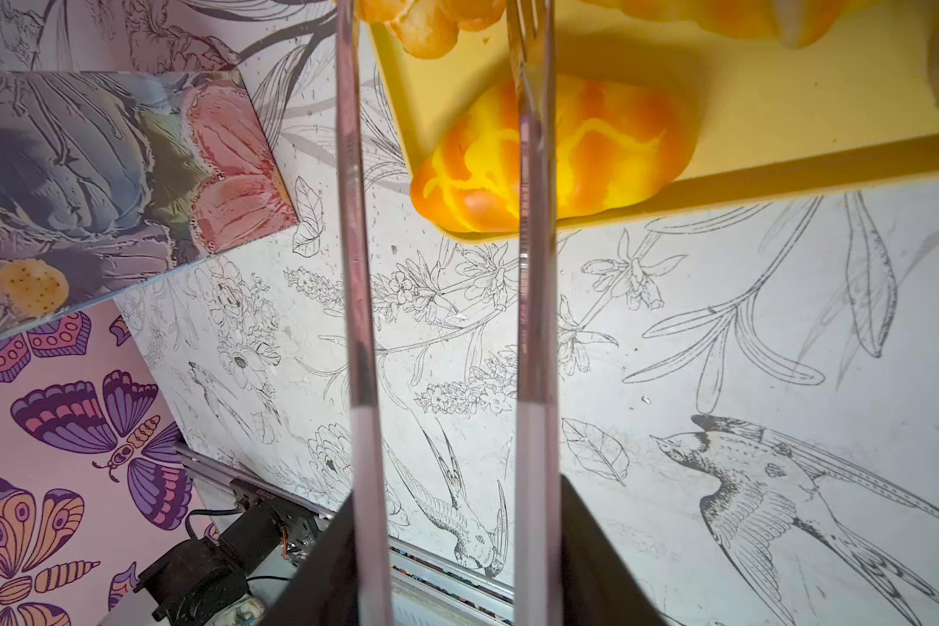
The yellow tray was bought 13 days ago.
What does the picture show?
A gripper's two long fingers reach over a yellow tray holding orange and yellow bread-like items, on a white surface printed with birds and plants.

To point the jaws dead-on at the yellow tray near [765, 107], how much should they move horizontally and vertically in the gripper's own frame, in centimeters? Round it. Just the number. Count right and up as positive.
(11, 7)

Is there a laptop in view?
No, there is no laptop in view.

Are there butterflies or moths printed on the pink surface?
Yes, the pink surface has winged insects printed on it.

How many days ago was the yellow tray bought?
The yellow tray was bought 13 days ago.

